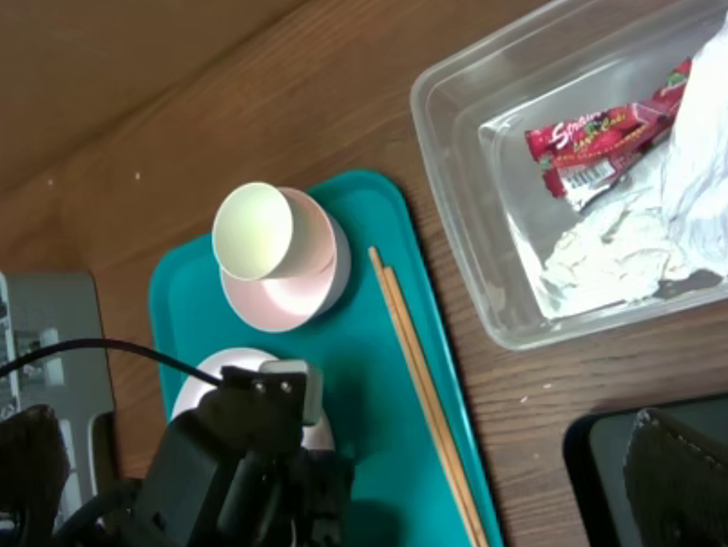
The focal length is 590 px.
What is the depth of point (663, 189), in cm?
36.1
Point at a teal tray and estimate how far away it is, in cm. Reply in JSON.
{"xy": [402, 517], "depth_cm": 45.8}
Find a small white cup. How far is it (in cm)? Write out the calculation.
Position in the image: (272, 241)
Endpoints: (212, 231), (328, 231)
Size in pixels = 328 − 212 = 116 px
True size ≈ 9.3 cm
Distance from the camera = focal length × true size / size in pixels = 590 × 9.3 / 116 = 47.3 cm
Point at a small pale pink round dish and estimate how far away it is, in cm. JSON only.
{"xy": [277, 305], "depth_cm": 49.2}
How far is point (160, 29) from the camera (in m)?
0.562
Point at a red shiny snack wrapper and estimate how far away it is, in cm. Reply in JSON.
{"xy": [587, 147], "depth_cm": 38.0}
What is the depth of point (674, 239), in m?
0.349
